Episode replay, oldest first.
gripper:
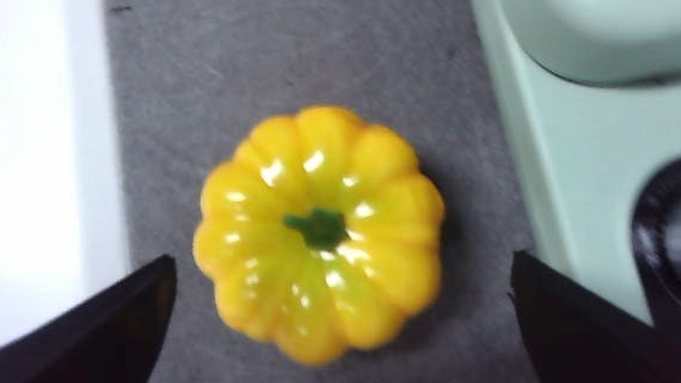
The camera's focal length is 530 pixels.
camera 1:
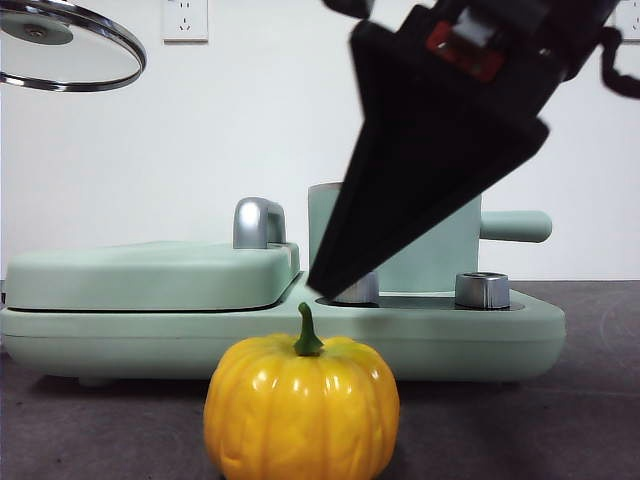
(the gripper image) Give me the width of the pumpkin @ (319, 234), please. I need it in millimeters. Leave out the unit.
76
